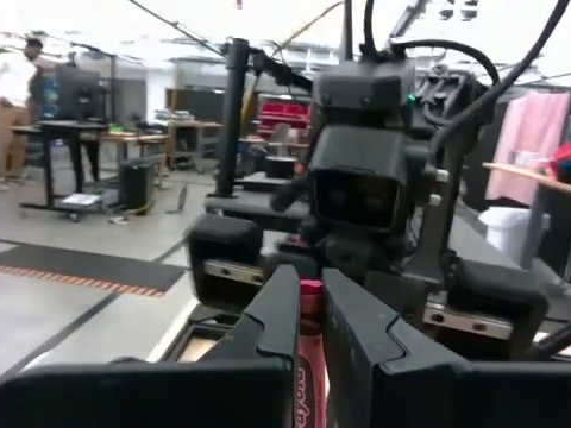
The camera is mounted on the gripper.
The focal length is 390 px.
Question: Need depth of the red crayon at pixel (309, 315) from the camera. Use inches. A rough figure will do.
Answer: 3 in

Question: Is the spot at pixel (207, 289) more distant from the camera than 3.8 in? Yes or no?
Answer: Yes

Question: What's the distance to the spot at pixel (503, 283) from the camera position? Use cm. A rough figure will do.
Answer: 18 cm

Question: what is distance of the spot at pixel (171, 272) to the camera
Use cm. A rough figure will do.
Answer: 292 cm

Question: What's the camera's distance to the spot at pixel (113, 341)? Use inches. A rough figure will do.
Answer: 78 in

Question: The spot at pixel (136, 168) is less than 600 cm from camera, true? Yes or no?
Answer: Yes

